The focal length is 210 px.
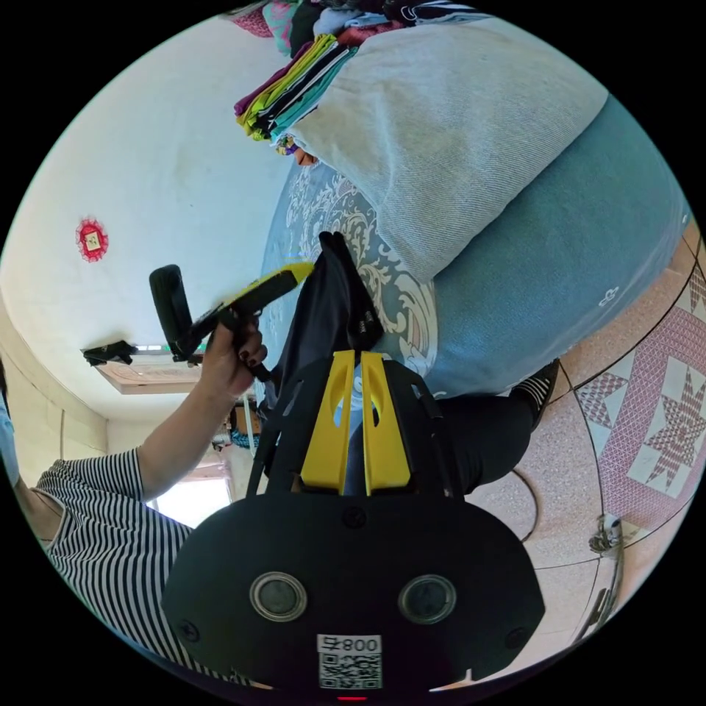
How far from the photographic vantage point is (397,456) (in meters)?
0.067

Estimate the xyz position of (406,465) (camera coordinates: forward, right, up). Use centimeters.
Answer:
(6.4, 1.9, -3.6)

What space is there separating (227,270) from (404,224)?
142.5 centimetres

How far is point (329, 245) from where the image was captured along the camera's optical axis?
29.8 centimetres

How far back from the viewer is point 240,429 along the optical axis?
9.402ft

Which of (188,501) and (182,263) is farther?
(188,501)

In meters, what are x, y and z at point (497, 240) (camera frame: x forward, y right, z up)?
(0.110, 0.102, 0.083)

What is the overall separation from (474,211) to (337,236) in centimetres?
25.5

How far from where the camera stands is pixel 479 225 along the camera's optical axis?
4.07 inches

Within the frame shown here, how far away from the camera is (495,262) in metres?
0.117

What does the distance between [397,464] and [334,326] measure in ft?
0.892

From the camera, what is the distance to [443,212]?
109mm

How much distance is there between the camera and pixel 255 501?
4.7 centimetres

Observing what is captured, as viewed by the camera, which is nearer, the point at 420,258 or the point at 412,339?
the point at 420,258

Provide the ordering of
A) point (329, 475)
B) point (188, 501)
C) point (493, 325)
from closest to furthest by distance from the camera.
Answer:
point (329, 475)
point (493, 325)
point (188, 501)

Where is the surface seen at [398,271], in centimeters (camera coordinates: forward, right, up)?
(20.1, 4.8, 9.1)

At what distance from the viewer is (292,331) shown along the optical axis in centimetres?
45.3

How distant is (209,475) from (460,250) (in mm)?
4673

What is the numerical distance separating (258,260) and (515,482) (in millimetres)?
1763

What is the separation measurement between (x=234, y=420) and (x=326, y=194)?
3338 mm

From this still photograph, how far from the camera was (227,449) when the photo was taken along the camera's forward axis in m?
3.445

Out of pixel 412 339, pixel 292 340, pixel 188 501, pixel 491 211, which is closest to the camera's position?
pixel 491 211

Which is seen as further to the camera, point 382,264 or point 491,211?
point 382,264
